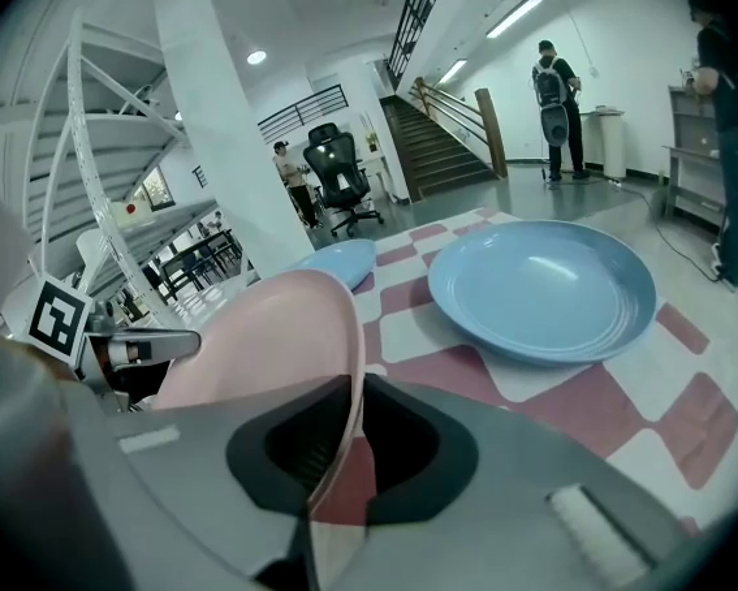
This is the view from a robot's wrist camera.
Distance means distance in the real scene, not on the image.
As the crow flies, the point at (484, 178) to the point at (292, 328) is 3.262 m.
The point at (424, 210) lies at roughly 1.990 m from the camera.
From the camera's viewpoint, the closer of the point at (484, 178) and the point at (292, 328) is the point at (292, 328).
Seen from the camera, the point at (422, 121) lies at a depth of 3.246 m.
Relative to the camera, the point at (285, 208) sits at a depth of 0.825 m.
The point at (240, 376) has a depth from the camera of 0.150 m.
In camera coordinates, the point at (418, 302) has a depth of 0.249 m.
